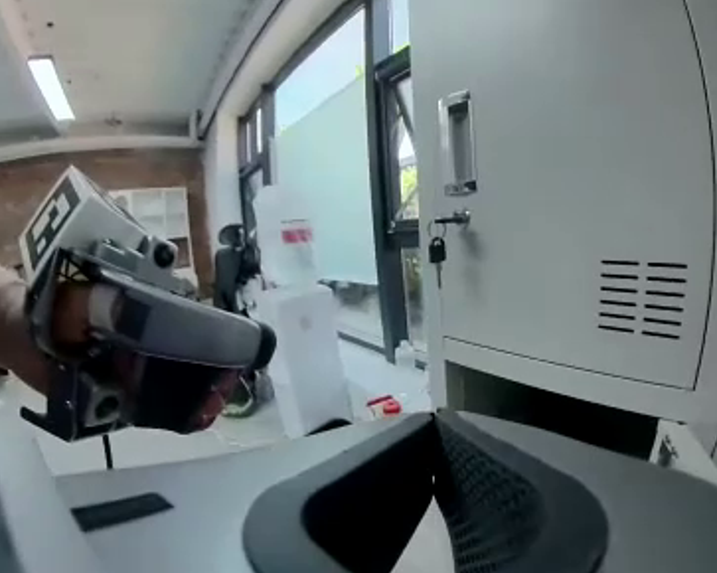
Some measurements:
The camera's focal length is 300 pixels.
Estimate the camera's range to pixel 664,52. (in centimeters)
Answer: 9.8 centimeters
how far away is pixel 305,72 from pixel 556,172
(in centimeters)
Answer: 245.0 centimeters
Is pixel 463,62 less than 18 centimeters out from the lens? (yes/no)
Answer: no
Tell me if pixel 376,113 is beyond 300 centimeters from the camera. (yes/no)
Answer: no
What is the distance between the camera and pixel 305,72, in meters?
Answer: 2.007 meters
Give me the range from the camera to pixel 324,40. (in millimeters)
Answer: 1731 millimeters
